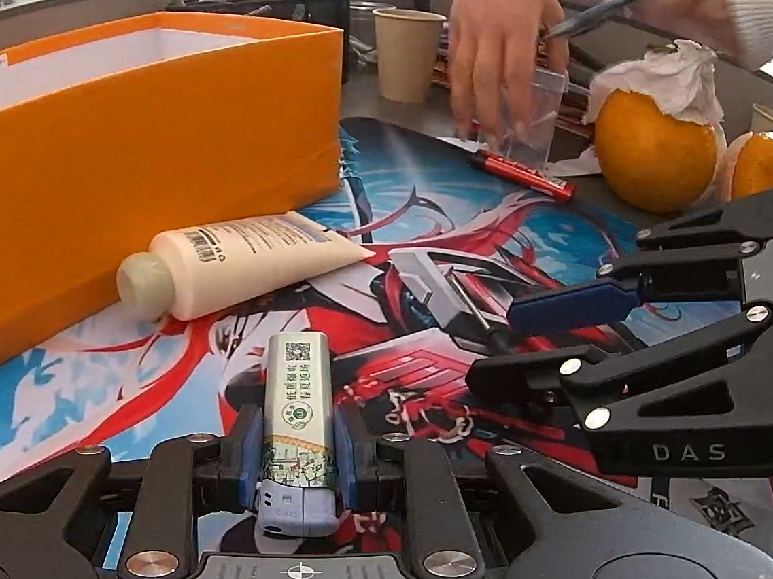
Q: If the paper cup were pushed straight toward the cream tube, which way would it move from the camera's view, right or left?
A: left
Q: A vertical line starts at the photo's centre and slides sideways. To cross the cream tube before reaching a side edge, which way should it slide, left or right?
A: left
